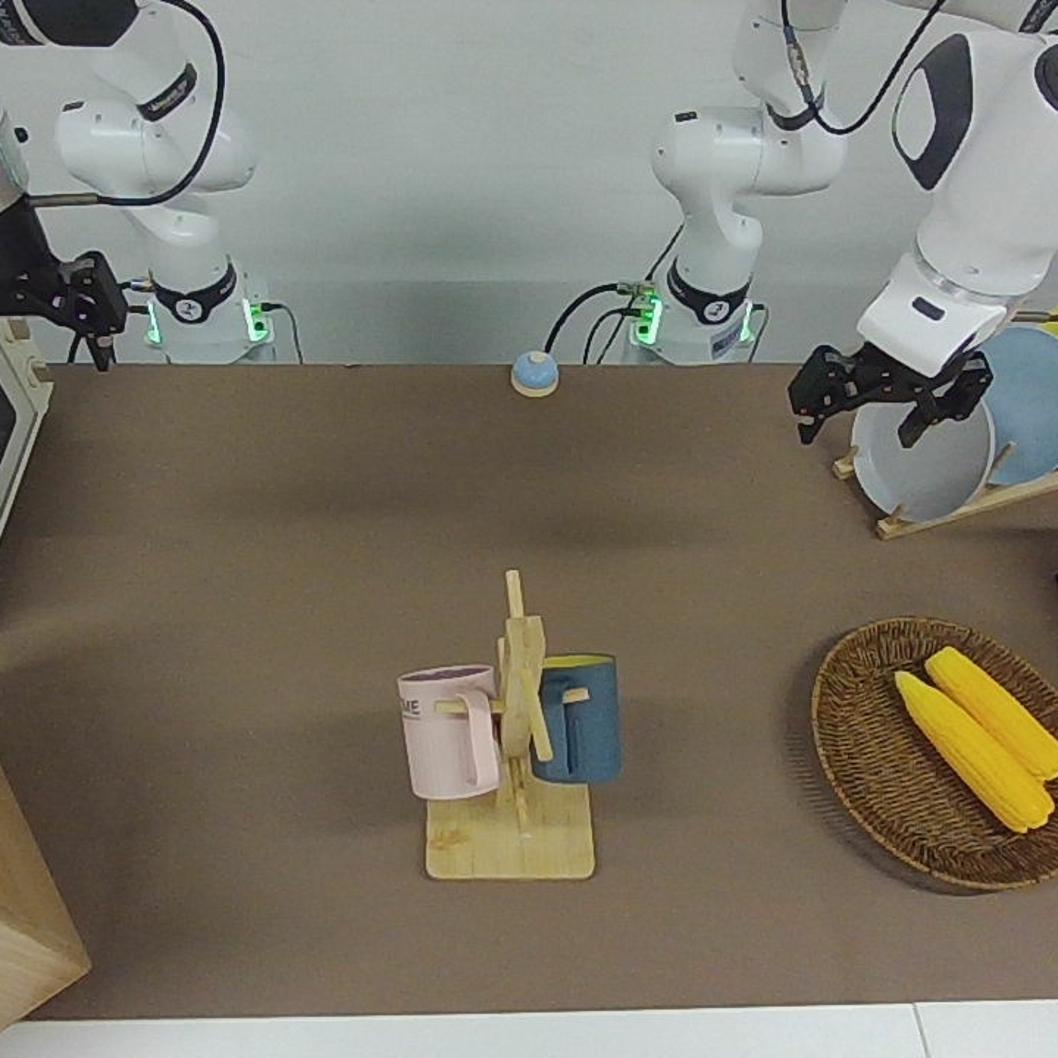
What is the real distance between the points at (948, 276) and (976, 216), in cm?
4.7
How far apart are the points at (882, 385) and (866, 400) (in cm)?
1.9
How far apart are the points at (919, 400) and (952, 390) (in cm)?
5.3
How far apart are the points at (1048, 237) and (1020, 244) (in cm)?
1.5
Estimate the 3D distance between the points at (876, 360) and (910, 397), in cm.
7.0
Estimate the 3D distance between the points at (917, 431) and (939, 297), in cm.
19.7
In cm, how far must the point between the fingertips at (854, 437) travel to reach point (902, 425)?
4.4
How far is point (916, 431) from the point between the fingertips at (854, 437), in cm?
5.1
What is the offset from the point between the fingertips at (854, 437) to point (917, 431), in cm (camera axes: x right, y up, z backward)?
4.6, 0.3, 2.5
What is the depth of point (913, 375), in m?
0.700
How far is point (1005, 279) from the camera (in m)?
0.607
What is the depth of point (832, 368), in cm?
72.9
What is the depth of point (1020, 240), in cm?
57.8
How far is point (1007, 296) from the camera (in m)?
0.618
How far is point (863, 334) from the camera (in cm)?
64.7
